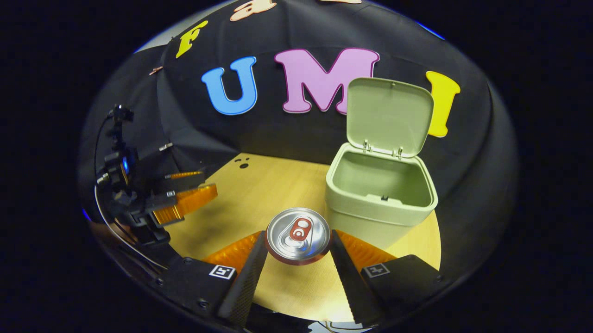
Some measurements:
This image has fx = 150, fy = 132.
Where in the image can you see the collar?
The camera can't see the collar from here.
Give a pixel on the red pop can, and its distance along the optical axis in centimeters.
[297, 234], 11.9cm
